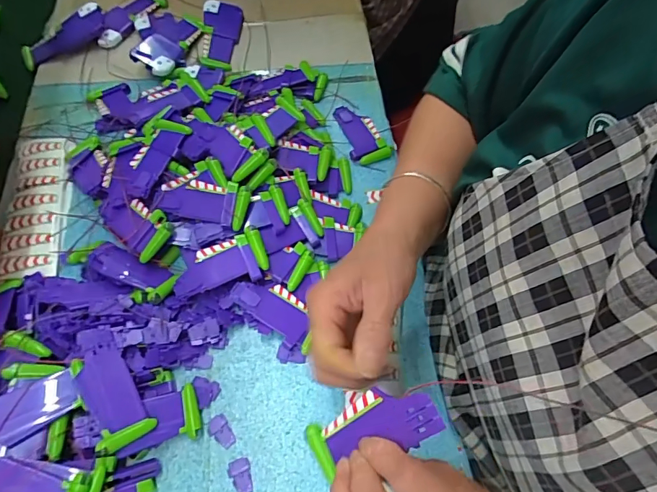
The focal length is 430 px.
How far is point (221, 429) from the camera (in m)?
0.359
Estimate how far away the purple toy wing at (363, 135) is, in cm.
51.7
